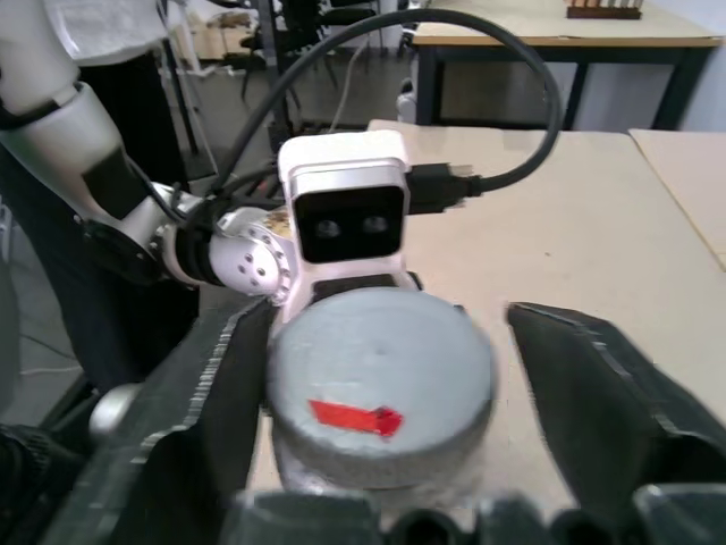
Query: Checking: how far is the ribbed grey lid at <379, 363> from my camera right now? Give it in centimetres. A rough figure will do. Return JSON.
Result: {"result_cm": 9}
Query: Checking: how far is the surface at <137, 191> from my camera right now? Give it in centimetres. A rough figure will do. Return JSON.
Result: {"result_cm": 33}
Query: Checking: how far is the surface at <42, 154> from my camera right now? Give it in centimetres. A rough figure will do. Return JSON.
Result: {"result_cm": 28}
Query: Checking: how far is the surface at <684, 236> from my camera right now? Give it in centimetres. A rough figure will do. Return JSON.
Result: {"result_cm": 46}
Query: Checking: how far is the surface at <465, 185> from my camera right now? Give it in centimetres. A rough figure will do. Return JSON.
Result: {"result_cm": 18}
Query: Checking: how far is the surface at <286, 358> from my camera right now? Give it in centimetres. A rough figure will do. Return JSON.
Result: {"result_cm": 9}
